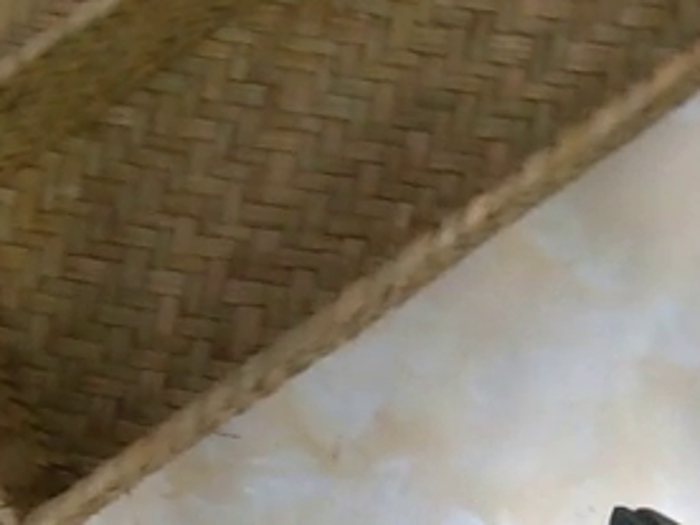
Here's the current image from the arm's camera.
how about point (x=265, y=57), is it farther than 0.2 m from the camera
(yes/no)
Yes.

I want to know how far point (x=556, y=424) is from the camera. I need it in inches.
11.4 in.

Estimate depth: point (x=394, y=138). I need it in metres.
0.294 m.

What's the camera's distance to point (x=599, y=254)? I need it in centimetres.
29.3 cm.

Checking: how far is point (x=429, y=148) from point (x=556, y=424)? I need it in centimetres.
8.0 cm.

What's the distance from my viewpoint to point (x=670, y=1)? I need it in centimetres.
29.8 cm.

